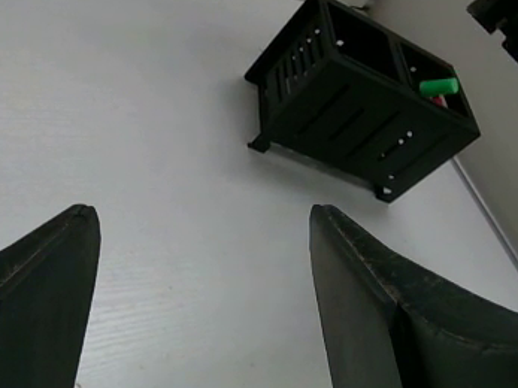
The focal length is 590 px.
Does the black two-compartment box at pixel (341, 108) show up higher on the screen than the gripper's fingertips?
yes
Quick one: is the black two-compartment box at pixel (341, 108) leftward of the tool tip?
no
